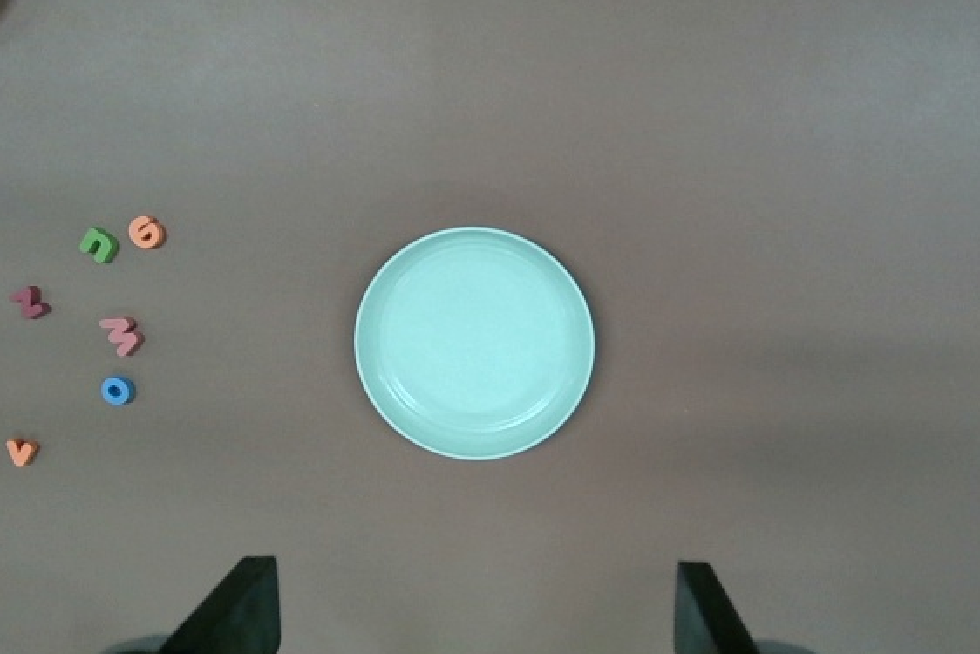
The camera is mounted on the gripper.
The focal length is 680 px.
In the gripper's forward direction, the gap from the tips to the blue plate @ <475, 323> measures forty-one centimetres.
Judging by the wrist camera, the tool tip reaches alignment with the blue plate @ <475, 323> by moving up.
The left/right displacement of the blue plate @ <475, 323> relative to the tool tip is three centimetres left.
